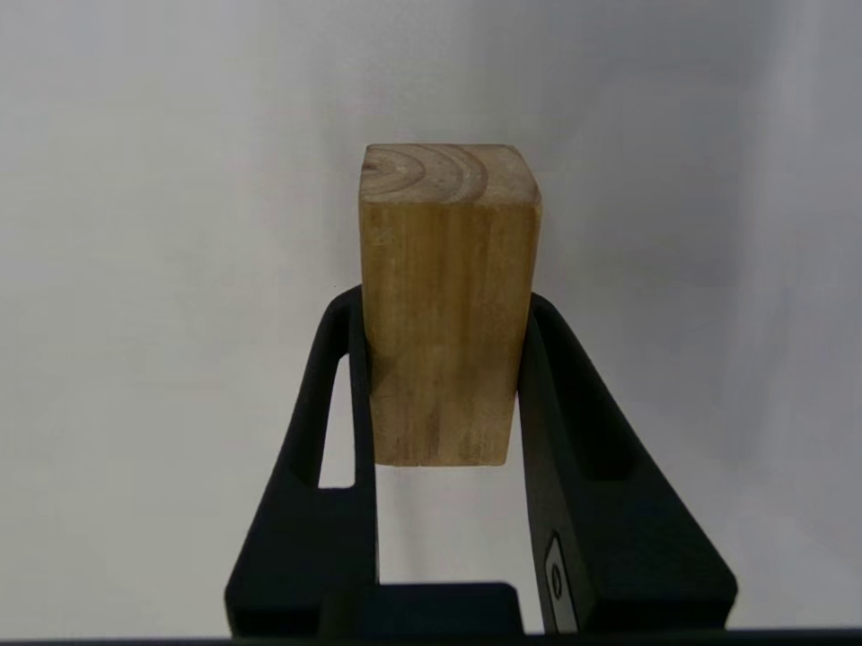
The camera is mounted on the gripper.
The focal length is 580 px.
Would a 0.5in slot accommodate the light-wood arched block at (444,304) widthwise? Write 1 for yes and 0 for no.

0

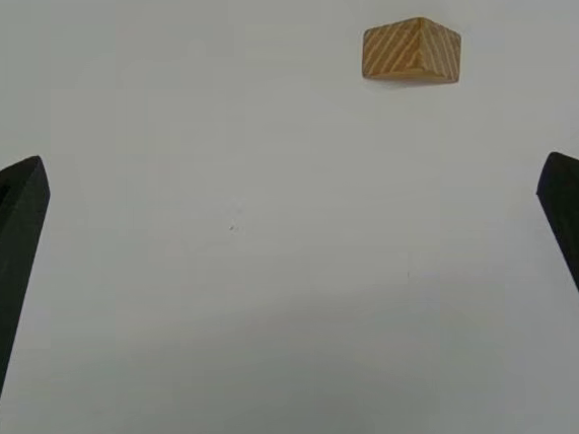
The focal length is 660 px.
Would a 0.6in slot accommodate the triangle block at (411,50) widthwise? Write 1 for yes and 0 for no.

0

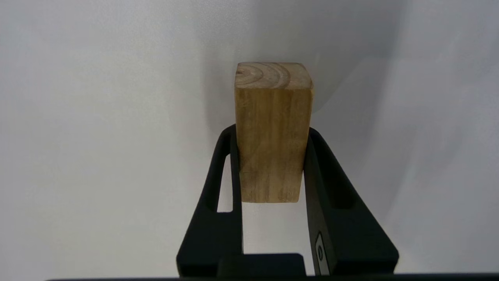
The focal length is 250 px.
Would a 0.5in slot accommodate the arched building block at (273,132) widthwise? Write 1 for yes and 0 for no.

0

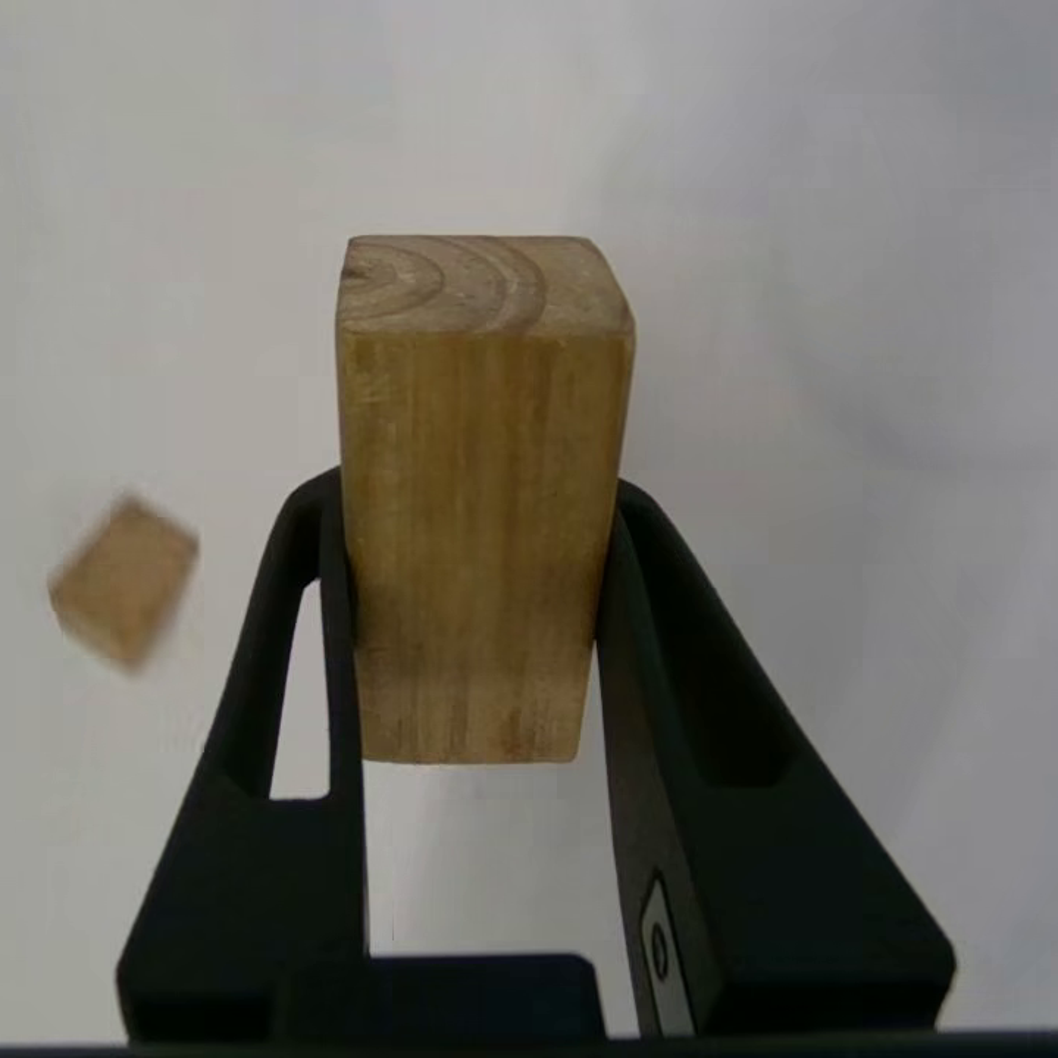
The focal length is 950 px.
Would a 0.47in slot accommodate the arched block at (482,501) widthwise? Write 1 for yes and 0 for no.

0

